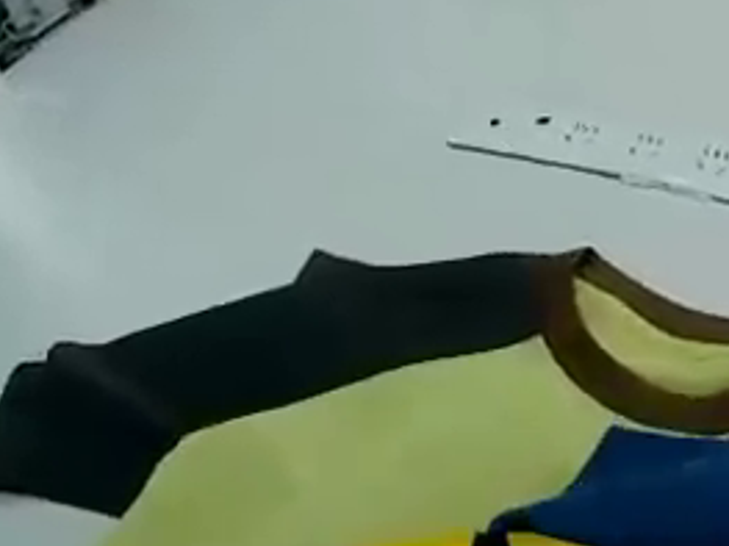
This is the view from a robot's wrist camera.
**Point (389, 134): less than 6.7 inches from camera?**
No.

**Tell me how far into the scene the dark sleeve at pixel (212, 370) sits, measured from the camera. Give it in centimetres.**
30.0 centimetres.

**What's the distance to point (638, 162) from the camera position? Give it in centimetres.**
31.0 centimetres.

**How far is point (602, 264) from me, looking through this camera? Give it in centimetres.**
26.1 centimetres.

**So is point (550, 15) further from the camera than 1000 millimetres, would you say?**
No.

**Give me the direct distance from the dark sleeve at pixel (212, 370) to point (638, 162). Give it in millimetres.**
268 millimetres.

